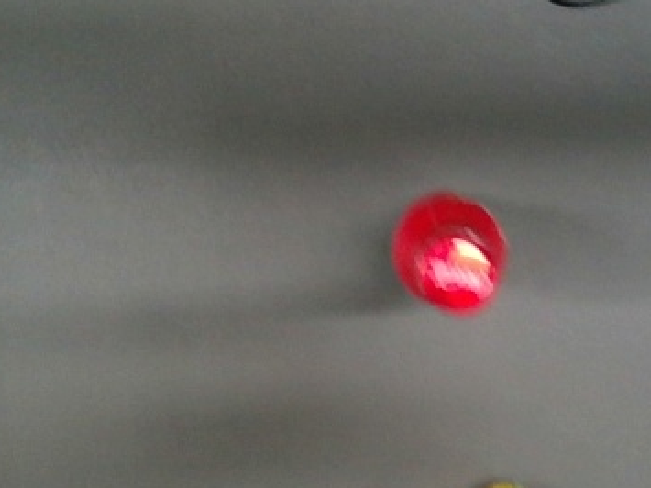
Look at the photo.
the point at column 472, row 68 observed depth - 0.413 m
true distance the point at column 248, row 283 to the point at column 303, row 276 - 0.034 m
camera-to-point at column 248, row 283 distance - 0.438 m
